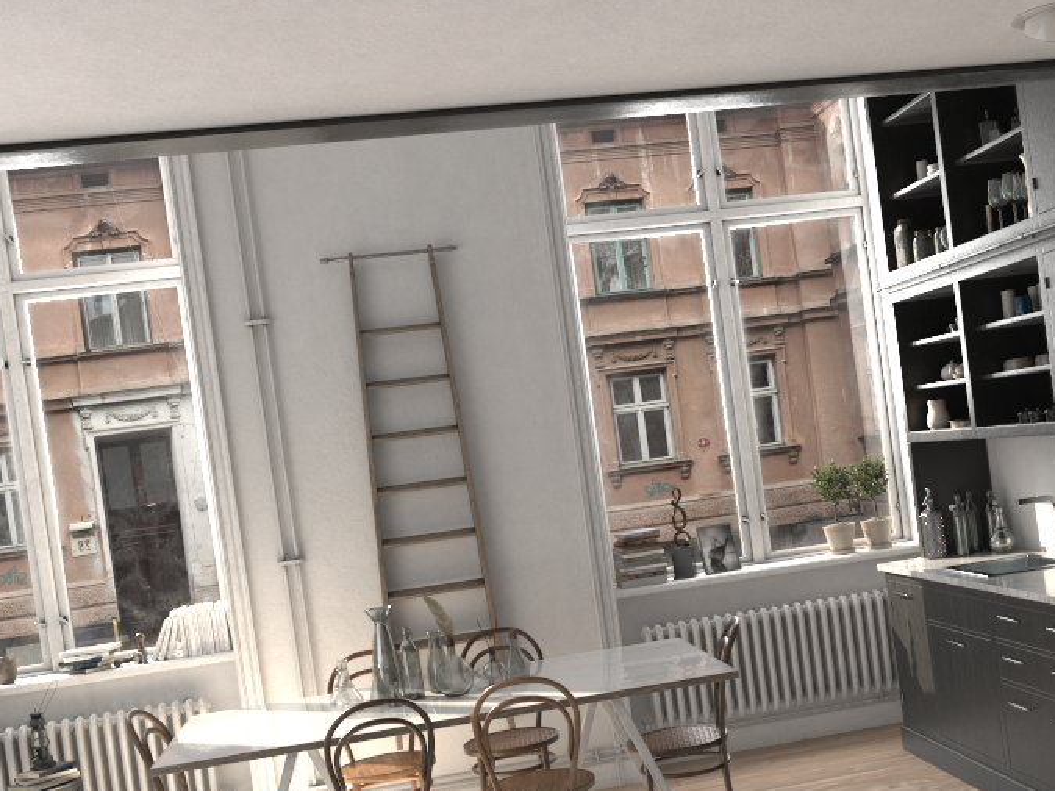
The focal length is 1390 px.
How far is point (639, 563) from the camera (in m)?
7.371
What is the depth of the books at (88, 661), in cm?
682.8
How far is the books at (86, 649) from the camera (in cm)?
683.9
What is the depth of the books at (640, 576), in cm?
736.9
